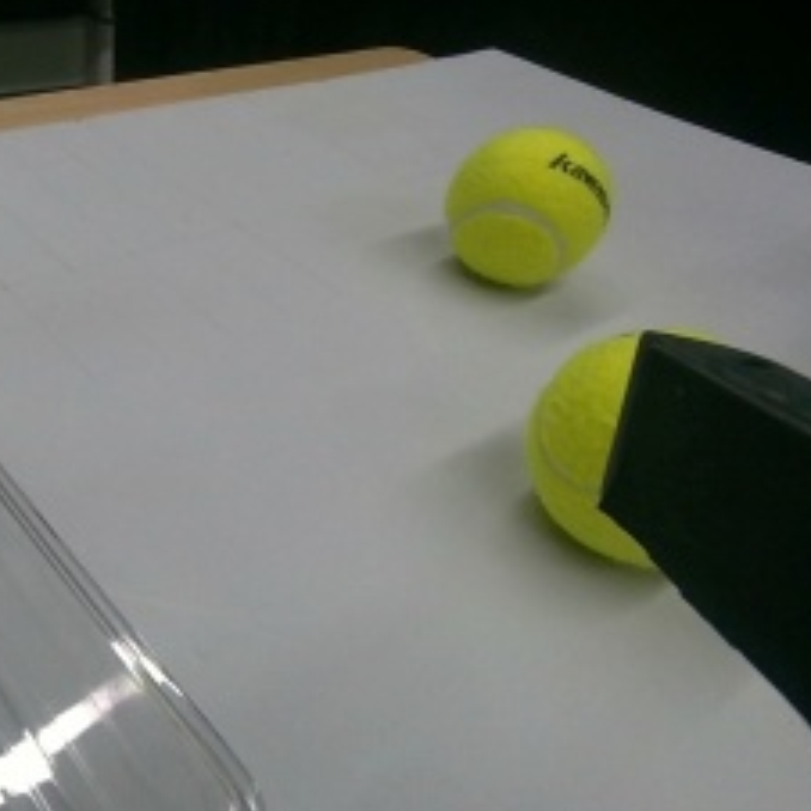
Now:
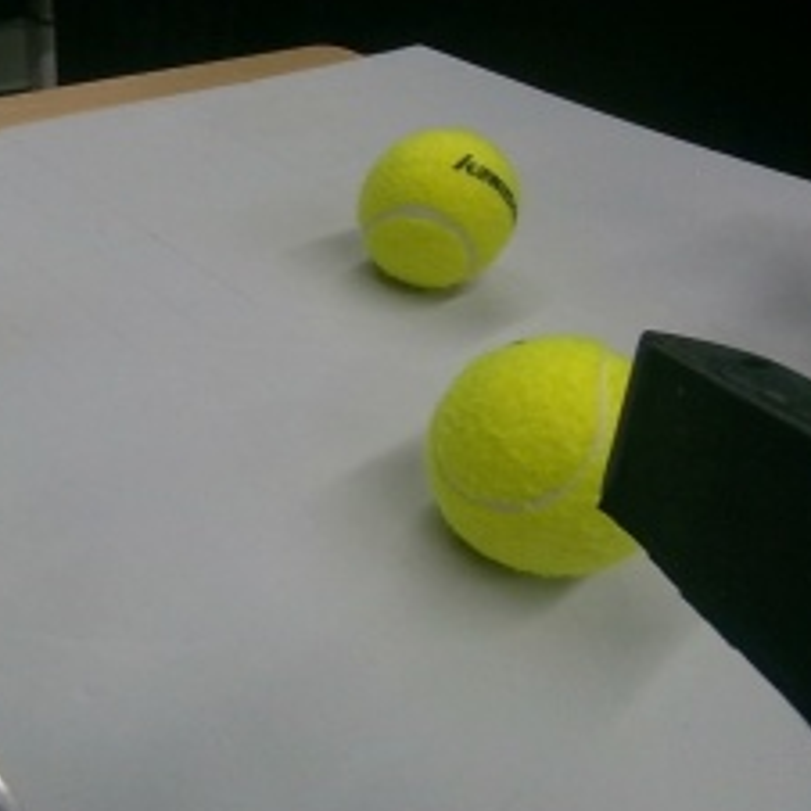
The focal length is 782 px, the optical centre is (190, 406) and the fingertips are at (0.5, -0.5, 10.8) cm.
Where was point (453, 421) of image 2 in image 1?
[562, 410]
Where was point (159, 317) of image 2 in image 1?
[248, 304]
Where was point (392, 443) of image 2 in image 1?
[486, 433]
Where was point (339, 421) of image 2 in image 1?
[430, 411]
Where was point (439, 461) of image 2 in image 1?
[543, 449]
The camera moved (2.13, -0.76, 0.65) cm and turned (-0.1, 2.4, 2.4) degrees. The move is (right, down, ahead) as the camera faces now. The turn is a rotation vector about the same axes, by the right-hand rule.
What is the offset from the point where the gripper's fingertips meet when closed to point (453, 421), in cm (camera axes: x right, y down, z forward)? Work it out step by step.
Same point in image 1: (562, 410)
Lens distortion: small
Without the rotation = (562, 410) rotated by (0.1, -2.4, -2.4) degrees = (522, 394)
Shift in x = 522 - 453 = 69 px
Pixels from centre = 522 - 190 = 332 px
Depth = (focal length * move right - pixels from centre * move ahead) / shift = (782 * 2.13 - 332 * 0.65) / 69 = (1665.66 - 215.8) / 69 = 1449.86 / 69 = 21.0 cm
Right of the camera = (x - centre x) * depth / focal length = (453 - 190) * 21.0 / 782 = 7.1 cm
Down from the camera = (y - centre y) * depth / focal length = (421 - 406) * 21.0 / 782 = 0.4 cm
From the fingertips = (right, down, depth) - fingertips = (7.1, 0.4, 21.0) - (0.5, -0.5, 10.8) = (6.6, 0.9, 10.2) cm
Would closing now pinch that exact spot? no
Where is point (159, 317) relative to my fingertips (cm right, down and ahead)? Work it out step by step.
Same point in image 1: (248, 304)
Lens distortion: small
Without the rotation = (248, 304) rotated by (0.1, -2.4, -2.4) degrees = (211, 301)
Shift in x = 211 - 159 = 52 px
Pixels from centre = 211 - 190 = 21 px
Depth = (focal length * move right - pixels from centre * move ahead) / shift = (782 * 2.13 - 21 * 0.65) / 52 = (1665.66 - 13.65) / 52 = 1652.01 / 52 = 31.8 cm
Right of the camera = (x - centre x) * depth / focal length = (159 - 190) * 31.8 / 782 = -1.3 cm
Down from the camera = (y - centre y) * depth / focal length = (317 - 406) * 31.8 / 782 = -3.6 cm
From the fingertips = (right, down, depth) - fingertips = (-1.3, -3.6, 31.8) - (0.5, -0.5, 10.8) = (-1.8, -3.1, 21.0) cm
Would closing now pinch that exact spot? no
